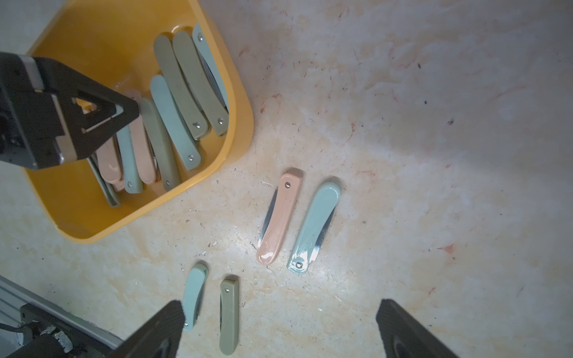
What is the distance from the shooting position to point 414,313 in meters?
0.198

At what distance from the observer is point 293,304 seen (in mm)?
231

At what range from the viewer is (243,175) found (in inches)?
8.60

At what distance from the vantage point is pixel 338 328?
221 mm

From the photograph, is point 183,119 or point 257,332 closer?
point 183,119

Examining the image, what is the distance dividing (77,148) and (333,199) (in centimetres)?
21.0

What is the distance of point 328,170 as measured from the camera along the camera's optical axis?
19.5 cm

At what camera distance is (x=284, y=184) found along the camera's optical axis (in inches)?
7.90

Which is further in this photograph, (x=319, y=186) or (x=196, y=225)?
(x=196, y=225)

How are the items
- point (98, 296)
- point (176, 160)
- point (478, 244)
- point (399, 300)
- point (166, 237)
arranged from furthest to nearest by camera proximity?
point (98, 296), point (166, 237), point (176, 160), point (399, 300), point (478, 244)

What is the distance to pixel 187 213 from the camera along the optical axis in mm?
246

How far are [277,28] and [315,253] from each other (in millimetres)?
205

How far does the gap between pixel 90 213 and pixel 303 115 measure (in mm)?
255

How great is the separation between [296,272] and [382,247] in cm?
8.9

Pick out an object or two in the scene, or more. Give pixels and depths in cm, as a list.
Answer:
- olive-green knife (228, 312): 24.7 cm
- light teal closed knife (315, 226): 19.9 cm
- beige marbled worktop (434, 155): 17.1 cm
- salmon-pink closed knife (279, 217): 20.7 cm

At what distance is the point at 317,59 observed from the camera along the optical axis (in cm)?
18.1

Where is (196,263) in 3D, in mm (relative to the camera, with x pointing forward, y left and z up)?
(256, 110, -89)

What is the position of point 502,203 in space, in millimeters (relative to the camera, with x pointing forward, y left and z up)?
(165, -181, -10)
